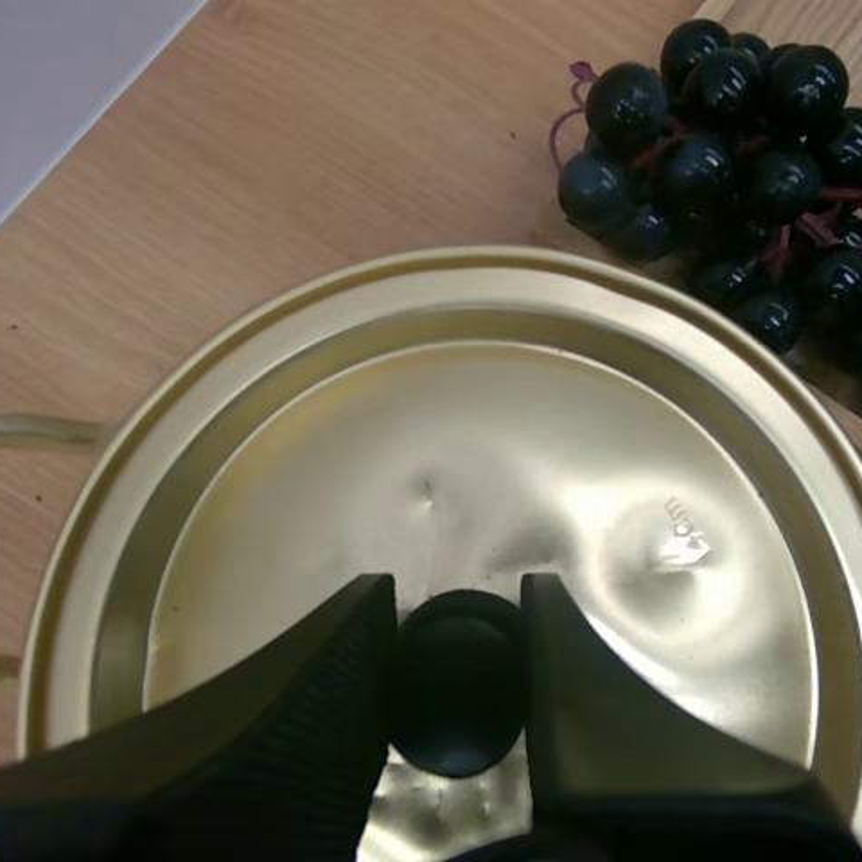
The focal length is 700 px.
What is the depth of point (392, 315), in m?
0.14
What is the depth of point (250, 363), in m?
0.14
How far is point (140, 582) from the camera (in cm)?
13.7
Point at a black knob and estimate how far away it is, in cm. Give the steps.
Position in the image: (458, 690)
Edges: (457, 591), (457, 778)
Size in pixels = 778 − 591 = 187 px
Real size ≈ 3.0 cm
Distance from the camera = focal length × real size ÷ size in pixels = 700 × 3.0 ÷ 187 = 11.2 cm
